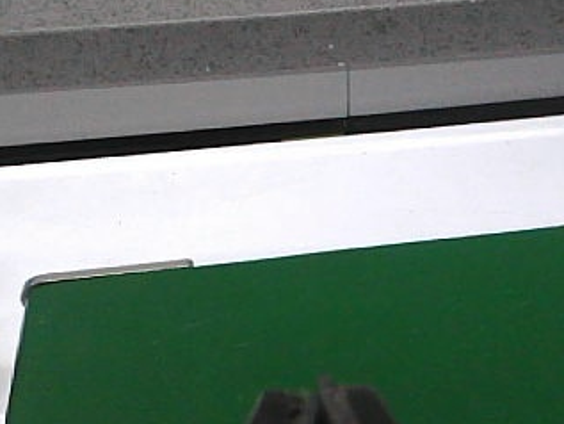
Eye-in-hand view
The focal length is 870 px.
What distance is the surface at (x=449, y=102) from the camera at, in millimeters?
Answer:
It's roughly 592 mm from the lens.
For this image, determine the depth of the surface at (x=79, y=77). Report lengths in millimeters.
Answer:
The depth is 553 mm.
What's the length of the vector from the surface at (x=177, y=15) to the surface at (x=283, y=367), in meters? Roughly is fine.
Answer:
Around 0.26 m.
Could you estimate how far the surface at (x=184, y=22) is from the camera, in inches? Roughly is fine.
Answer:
Somewhere near 21 in.
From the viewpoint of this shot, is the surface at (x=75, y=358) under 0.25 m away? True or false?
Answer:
false
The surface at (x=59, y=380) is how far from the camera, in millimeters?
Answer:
It's 366 mm away.
